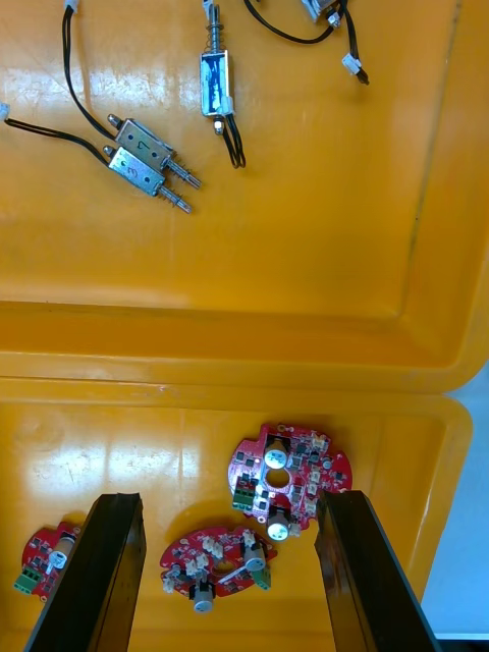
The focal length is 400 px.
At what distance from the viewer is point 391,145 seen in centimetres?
23.3

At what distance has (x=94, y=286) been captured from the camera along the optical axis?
25.7cm

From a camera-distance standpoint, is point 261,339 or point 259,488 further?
point 259,488

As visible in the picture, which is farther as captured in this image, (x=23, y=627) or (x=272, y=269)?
(x=23, y=627)

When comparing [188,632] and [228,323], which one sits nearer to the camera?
[228,323]

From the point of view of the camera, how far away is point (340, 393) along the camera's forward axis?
0.213 m

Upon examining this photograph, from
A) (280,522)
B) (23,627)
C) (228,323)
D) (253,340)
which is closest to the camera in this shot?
(253,340)

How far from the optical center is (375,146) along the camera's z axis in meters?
0.233

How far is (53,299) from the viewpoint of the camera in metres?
0.258

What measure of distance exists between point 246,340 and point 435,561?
0.932 ft

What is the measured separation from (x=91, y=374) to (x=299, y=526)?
0.206m

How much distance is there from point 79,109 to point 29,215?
0.070 meters

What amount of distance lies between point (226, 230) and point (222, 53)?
9.3 centimetres

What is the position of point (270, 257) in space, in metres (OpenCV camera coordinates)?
(0.022, -0.037, 0.254)

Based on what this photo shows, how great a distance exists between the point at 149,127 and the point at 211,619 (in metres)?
0.405

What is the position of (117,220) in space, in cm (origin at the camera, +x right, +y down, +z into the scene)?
(-7.2, -5.8, 24.4)

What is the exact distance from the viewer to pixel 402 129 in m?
0.231

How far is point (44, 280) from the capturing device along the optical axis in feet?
0.835

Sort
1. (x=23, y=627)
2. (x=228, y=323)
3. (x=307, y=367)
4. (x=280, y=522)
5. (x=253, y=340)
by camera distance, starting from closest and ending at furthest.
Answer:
(x=307, y=367), (x=253, y=340), (x=228, y=323), (x=280, y=522), (x=23, y=627)

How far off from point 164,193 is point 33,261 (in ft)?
0.314

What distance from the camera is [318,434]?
283 mm

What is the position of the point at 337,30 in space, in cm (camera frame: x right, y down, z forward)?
(5.6, -15.5, 21.4)

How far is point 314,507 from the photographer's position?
29.7 cm
